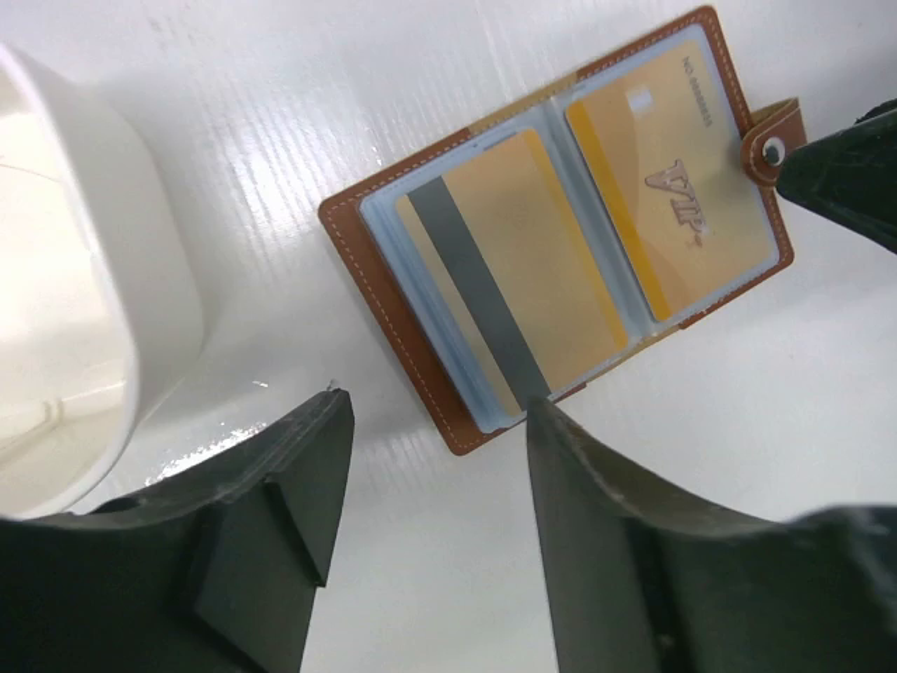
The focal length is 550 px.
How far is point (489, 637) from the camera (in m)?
0.23
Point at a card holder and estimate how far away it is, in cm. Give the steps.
Pixel: (578, 225)
Edge pixels: (384, 333), (795, 105)
Size in the image = √((795 - 384)² + (333 - 105)²) = 470 px
True size ≈ 16.9 cm
Distance from the camera = focal length · true size / size in the image = 550 · 16.9 / 470 = 19.8 cm
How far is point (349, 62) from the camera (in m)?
0.17
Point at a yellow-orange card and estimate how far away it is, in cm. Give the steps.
Pixel: (655, 132)
Edge pixels: (631, 70), (726, 286)
Size in the image = √((726 - 631)² + (286 - 70)²) = 236 px
True size ≈ 8.6 cm
Distance from the camera = focal length · true size / size in the image = 550 · 8.6 / 236 = 20.0 cm
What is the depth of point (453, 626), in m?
0.22
